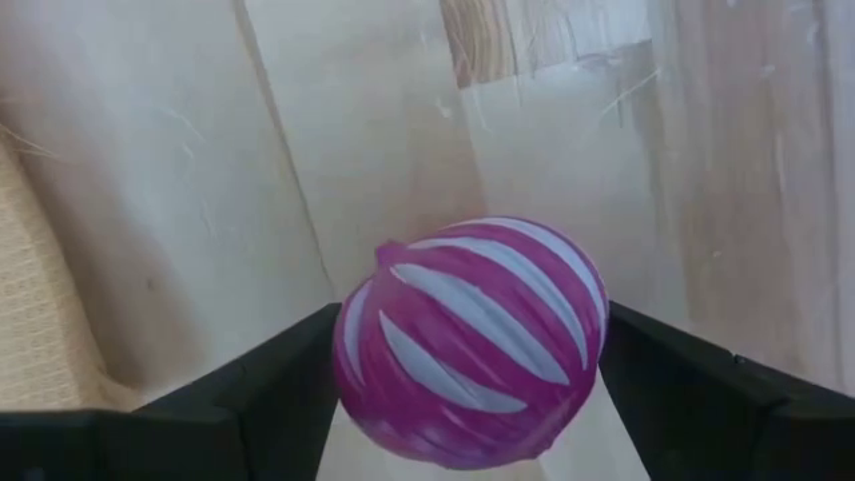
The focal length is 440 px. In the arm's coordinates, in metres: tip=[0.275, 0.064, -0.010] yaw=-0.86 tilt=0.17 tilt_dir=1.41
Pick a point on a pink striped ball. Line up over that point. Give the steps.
Pink striped ball: pixel (470, 328)
Going straight down, the gripper lands at: (472, 316)
Error right in the picture: about 0.000 m
Error up in the picture: about 0.013 m (as if seen from straight overhead; perspective puts the point's pixel below the landing spot)
Picture right, in the arm's axes = (cos(yaw), sin(yaw)) = (cos(-0.86), sin(-0.86)) = (0.652, -0.758)
Picture up, in the arm's axes = (-sin(yaw), cos(yaw)) = (0.758, 0.652)
Move = error right * picture right + error up * picture up = 0.000 * (0.652, -0.758) + 0.013 * (0.758, 0.652) = (0.010, 0.008) m
Goal = tip + move = (0.275, 0.064) + (0.010, 0.008) = (0.285, 0.072) m
Length of the move = sqrt(0.010^2 + 0.008^2) = 0.013 m
Lined up already (within 0.02 m)? 0.013 < 0.02, so yes
